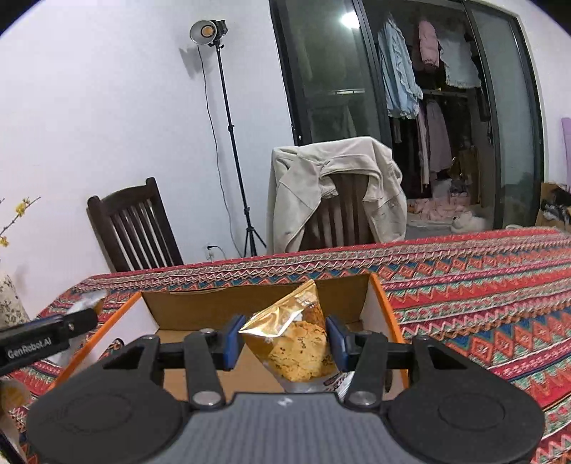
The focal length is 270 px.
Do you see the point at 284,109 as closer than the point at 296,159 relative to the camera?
No

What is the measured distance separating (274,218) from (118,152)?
2.314 ft

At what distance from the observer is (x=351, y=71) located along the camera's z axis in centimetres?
154.4

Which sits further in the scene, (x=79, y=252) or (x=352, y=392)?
(x=79, y=252)

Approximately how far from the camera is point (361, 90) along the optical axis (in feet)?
5.260

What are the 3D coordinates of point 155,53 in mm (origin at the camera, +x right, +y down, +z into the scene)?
(-714, -1116, 987)

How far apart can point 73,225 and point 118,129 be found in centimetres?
45.4

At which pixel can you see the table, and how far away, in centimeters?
(482, 285), 33.5 centimeters

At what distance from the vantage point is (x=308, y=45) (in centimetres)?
146.7

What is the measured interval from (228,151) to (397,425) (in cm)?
175.9

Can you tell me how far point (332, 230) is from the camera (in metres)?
1.120

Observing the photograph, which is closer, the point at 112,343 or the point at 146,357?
the point at 146,357

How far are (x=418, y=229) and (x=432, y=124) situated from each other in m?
1.307

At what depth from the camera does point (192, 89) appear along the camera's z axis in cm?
139.1

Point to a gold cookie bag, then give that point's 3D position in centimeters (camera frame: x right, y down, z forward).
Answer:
(296,339), at (0.4, 3.6, 11.5)

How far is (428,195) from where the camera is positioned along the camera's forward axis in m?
3.104

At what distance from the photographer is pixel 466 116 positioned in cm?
265.0

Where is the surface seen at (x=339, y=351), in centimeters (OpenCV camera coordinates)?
(2.1, 3.6, 9.7)

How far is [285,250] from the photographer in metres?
1.073
